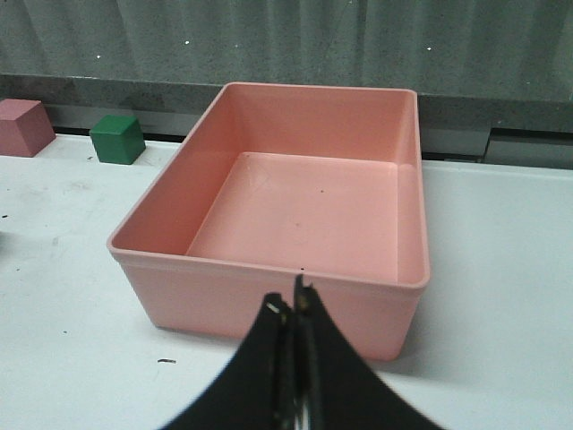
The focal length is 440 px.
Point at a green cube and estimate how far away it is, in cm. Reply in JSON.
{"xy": [118, 141], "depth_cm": 59.5}
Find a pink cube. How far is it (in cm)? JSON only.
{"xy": [27, 132], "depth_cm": 62.8}
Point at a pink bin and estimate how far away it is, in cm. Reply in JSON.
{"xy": [293, 179], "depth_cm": 57.0}
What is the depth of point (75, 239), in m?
0.501
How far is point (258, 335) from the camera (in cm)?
9.0
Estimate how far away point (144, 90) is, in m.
0.617
